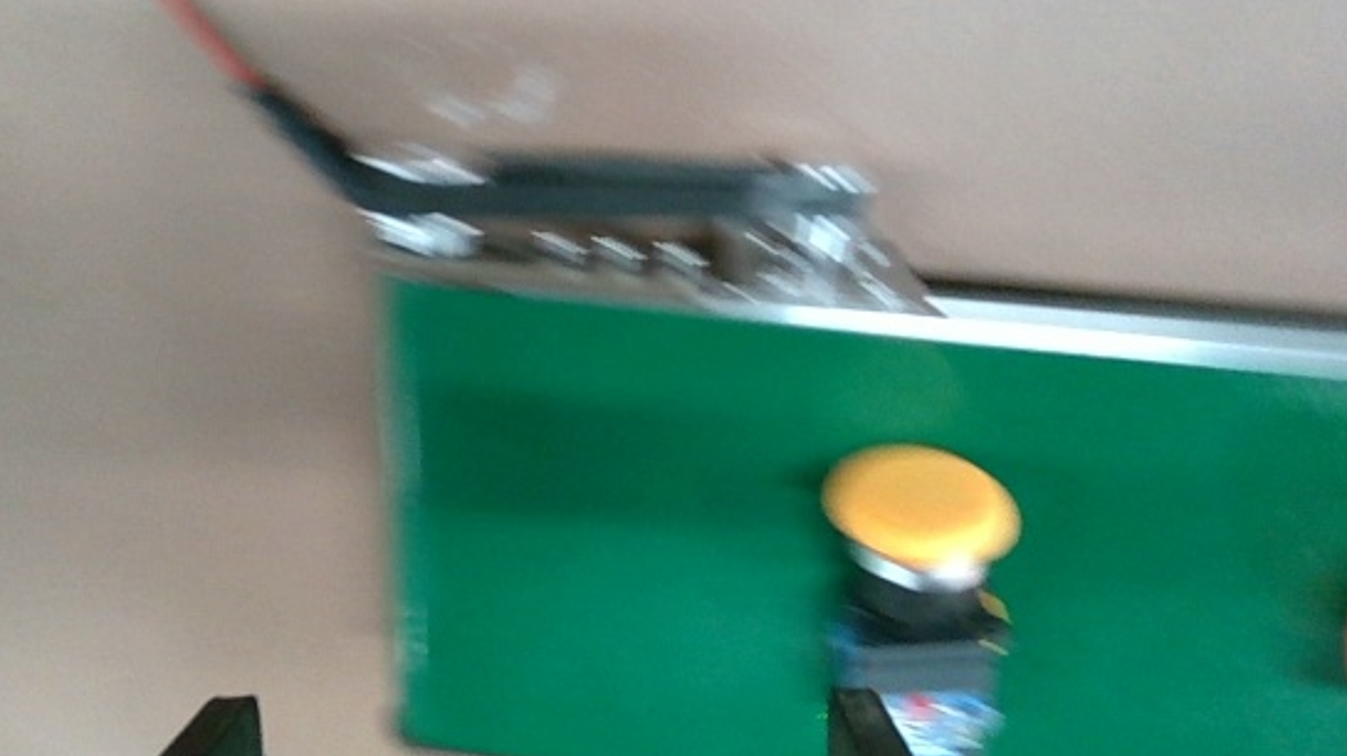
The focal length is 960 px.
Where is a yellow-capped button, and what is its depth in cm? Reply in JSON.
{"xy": [913, 502], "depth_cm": 23.2}
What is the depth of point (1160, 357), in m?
0.22
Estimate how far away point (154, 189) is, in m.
0.30
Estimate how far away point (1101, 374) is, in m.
0.22
